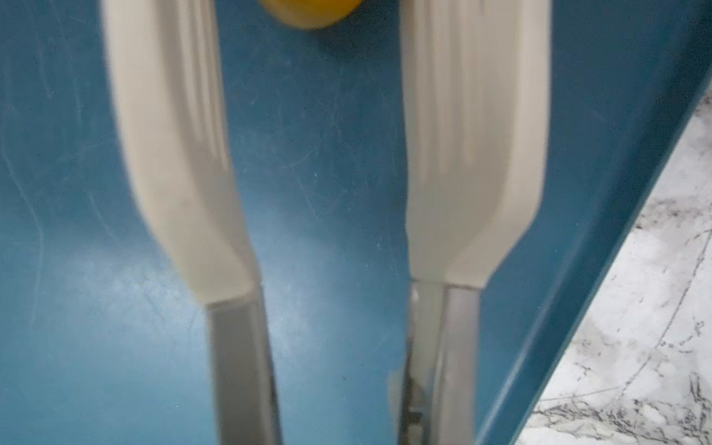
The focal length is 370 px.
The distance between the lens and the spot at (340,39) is 11 centimetres.
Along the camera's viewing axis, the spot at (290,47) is 11 centimetres out.
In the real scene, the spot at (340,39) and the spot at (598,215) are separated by 11 centimetres, point to point.
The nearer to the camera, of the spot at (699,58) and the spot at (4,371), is the spot at (699,58).
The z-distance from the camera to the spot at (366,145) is 12 centimetres.
